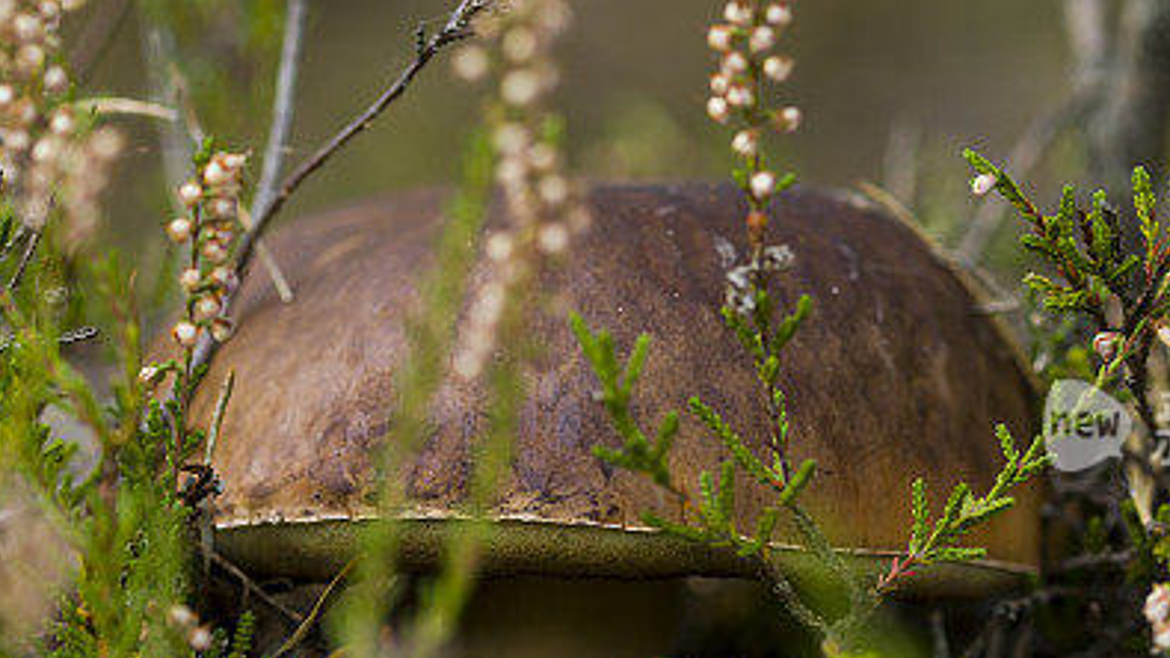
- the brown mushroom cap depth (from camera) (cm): 31.0
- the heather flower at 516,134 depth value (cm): 23.7
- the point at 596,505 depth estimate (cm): 29.0
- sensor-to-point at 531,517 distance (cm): 28.9
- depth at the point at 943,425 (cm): 31.7
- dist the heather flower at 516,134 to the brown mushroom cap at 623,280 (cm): 7.5
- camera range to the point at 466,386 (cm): 29.5
